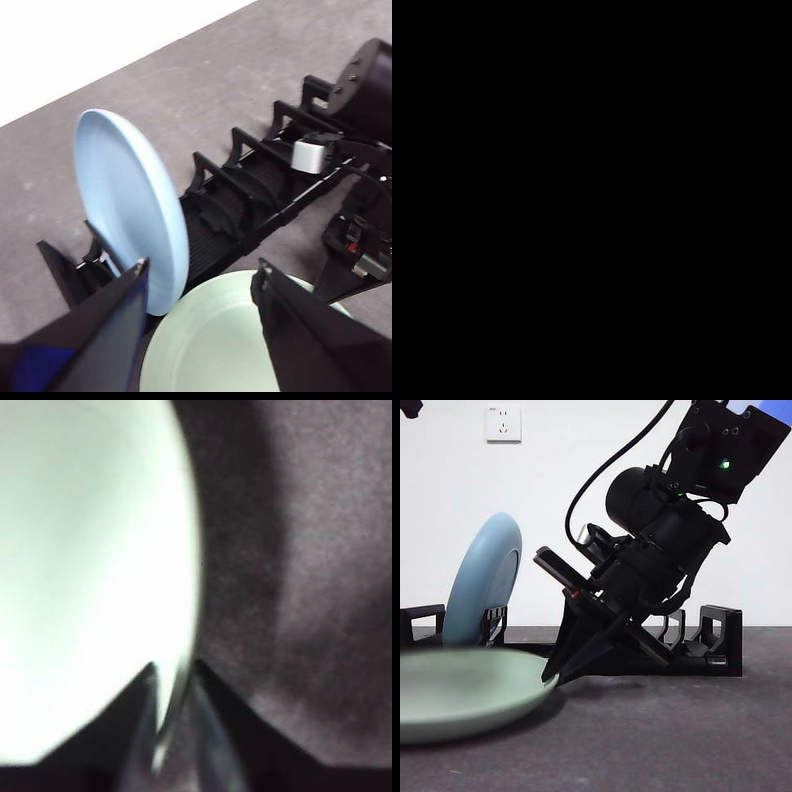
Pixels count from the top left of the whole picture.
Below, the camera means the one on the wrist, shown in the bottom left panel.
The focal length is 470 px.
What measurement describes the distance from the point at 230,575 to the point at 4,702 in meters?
0.10

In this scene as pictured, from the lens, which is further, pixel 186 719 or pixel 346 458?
pixel 186 719

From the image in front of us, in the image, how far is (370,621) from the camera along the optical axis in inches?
4.79

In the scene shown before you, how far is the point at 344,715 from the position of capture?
0.12 metres

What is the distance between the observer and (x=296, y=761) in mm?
83

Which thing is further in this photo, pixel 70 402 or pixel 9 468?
pixel 9 468

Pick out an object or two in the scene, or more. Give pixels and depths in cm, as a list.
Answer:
- green plate (30, 541): 17.3 cm

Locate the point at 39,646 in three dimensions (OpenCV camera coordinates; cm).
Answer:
(-5.7, 1.8, 17.2)

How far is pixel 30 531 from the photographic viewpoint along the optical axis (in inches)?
6.82

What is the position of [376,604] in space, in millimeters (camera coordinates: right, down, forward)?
(45, 2, 121)

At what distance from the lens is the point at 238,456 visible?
14.1cm

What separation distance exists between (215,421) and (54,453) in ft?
0.19

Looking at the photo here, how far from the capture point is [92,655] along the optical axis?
0.517 feet

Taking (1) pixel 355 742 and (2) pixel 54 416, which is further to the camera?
(2) pixel 54 416

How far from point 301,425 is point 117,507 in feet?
0.20

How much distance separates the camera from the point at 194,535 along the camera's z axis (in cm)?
13.5

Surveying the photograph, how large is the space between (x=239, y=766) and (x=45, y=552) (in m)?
0.12

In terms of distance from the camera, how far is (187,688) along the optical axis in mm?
131
